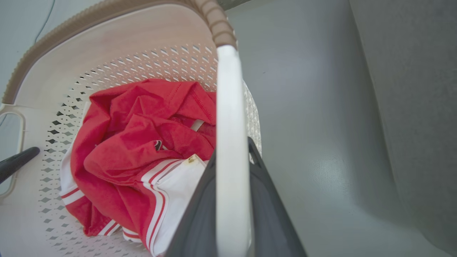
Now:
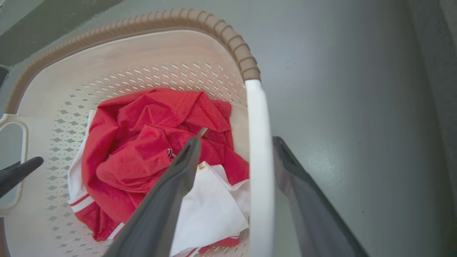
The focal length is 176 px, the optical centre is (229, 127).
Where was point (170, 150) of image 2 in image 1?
[158, 141]
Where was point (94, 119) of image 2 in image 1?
[88, 111]
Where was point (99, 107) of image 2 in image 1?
[91, 97]
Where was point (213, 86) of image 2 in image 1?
[207, 76]
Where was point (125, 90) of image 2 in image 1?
[121, 82]
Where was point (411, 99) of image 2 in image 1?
[425, 88]
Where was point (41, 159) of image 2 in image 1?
[37, 149]
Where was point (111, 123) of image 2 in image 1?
[103, 115]
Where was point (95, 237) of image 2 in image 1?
[85, 232]
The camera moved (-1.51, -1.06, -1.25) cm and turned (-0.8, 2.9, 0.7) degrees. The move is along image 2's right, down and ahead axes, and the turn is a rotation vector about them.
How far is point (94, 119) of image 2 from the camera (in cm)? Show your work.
Match in image 1: (88, 111)
Lens distortion: small
Without the rotation = (88, 111) rotated by (0.8, -2.9, -0.7) degrees = (72, 110)
Parallax in x = 72 - 94 = -22 px
Pixels from centre = 72 - 229 = -157 px
Depth = (focal length * move right - pixels from centre * move ahead) / parallax = (176 * (-1.51) - (-157) * (-1.25)) / (-22) = (-265.76 - 196.25) / (-22) = -462.01 / (-22) = 21.0 cm
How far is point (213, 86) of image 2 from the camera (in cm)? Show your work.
Match in image 1: (207, 76)
Lens distortion: small
Without the rotation = (207, 76) rotated by (0.8, -2.9, -0.7) degrees = (197, 73)
Parallax in x = 197 - 213 = -16 px
Pixels from centre = 197 - 229 = -32 px
Depth = (focal length * move right - pixels from centre * move ahead) / parallax = (176 * (-1.51) - (-32) * (-1.25)) / (-16) = (-265.76 - 40) / (-16) = -305.76 / (-16) = 19.1 cm
